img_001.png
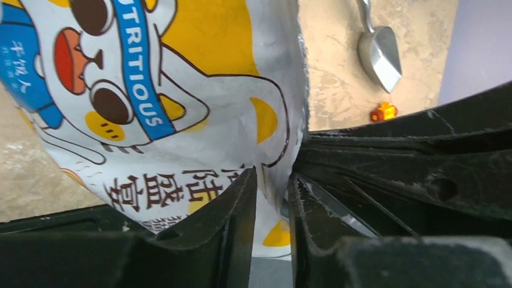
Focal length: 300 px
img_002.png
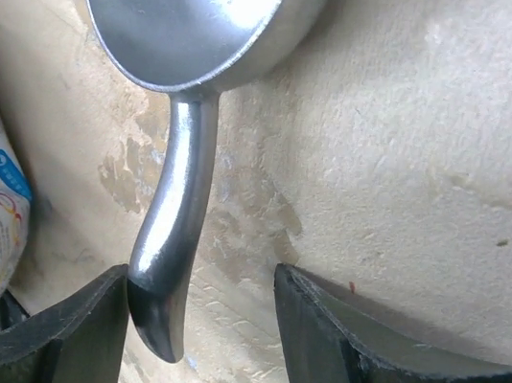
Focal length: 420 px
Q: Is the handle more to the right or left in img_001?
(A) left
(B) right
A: (B)
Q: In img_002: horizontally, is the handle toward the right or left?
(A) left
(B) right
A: (A)
